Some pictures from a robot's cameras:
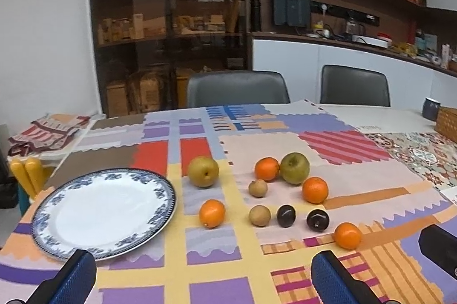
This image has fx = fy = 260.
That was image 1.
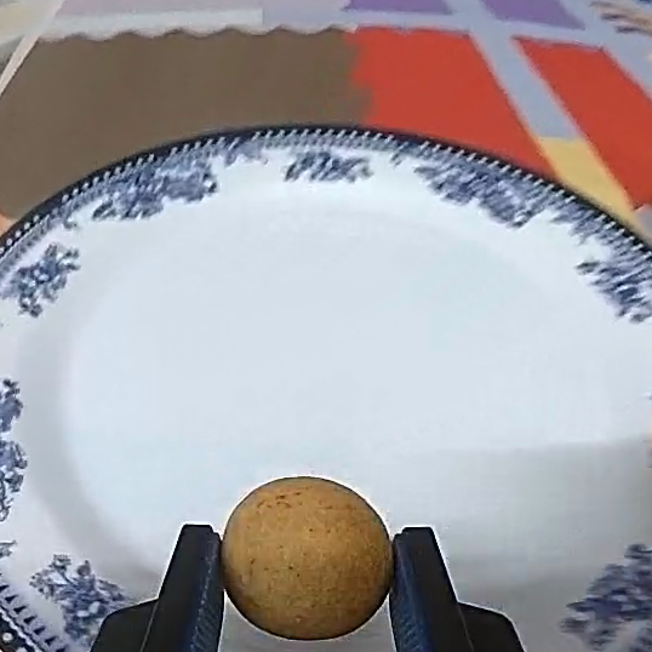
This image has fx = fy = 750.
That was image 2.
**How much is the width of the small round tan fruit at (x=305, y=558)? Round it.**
roughly 1 inch

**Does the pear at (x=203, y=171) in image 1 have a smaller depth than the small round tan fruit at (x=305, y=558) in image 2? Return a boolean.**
false

